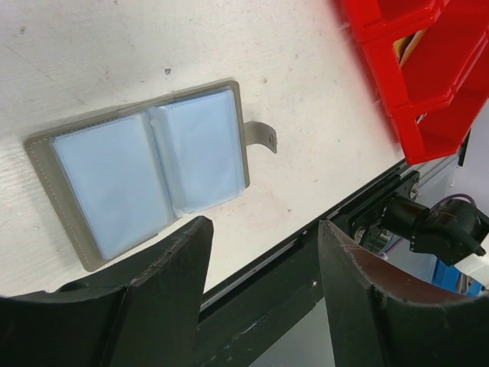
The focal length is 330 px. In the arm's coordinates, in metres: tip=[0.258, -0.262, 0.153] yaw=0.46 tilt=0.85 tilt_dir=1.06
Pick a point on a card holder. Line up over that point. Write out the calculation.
Card holder: pixel (137, 166)
Going straight down, the gripper lands at: (143, 151)
Offset right in the picture ≈ -0.006 m
Offset up in the picture ≈ -0.009 m
Picture right, in the arm's axes = (cos(yaw), sin(yaw)) = (cos(0.46), sin(0.46)) = (0.896, 0.444)
Picture up, in the arm's axes = (-sin(yaw), cos(yaw)) = (-0.444, 0.896)
Move = offset right × picture right + offset up × picture up = -0.006 × (0.896, 0.444) + (-0.009) × (-0.444, 0.896) = (-0.001, -0.011) m
Goal = tip + move = (0.258, -0.262) + (-0.001, -0.011) = (0.257, -0.273) m
Distance to move = √((-0.001)² + (-0.011)²) = 0.011 m
Lined up to begin with (within 0.02 m)? 0.011 < 0.02, so yes
